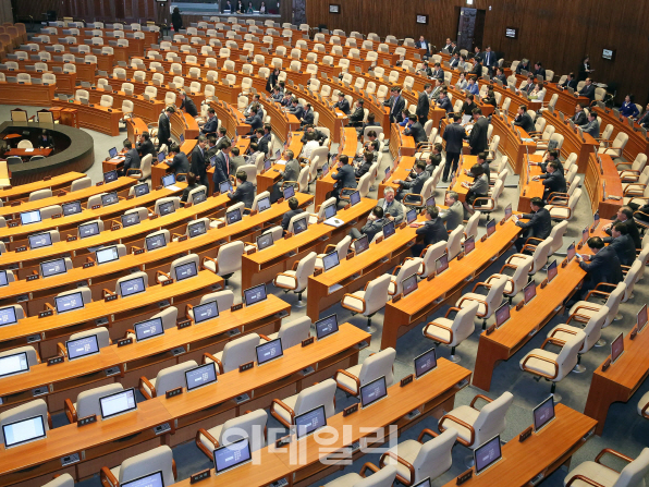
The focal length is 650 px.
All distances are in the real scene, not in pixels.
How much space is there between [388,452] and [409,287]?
300cm

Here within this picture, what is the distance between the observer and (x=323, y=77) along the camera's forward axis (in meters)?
21.9

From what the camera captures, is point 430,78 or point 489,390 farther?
point 430,78

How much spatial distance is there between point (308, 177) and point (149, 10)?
67.8ft

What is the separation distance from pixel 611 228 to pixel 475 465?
5667 millimetres

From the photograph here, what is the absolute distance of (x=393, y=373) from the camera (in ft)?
26.4

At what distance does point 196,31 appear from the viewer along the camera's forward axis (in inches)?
1092

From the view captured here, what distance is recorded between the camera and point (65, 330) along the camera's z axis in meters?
8.14

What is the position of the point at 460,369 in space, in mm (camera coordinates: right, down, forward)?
(1538, 1434, 7374)

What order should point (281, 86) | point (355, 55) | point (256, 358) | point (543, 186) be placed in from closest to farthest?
point (256, 358)
point (543, 186)
point (281, 86)
point (355, 55)

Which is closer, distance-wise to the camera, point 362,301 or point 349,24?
point 362,301

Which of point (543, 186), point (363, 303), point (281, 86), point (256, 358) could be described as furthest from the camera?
point (281, 86)

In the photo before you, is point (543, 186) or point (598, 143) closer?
point (543, 186)

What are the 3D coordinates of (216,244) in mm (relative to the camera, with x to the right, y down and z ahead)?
(-1801, 18, 10703)

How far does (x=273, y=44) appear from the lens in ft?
86.2

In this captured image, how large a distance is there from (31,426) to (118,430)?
0.78m

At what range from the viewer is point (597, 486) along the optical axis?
5888 mm

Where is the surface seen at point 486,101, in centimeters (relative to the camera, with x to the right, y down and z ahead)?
(440, -385, 1770)

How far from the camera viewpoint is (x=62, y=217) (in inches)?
452

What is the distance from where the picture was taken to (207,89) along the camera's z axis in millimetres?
21040

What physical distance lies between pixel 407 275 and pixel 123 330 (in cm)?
397

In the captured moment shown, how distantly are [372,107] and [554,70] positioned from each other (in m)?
7.93

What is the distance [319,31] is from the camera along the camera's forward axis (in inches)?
1106
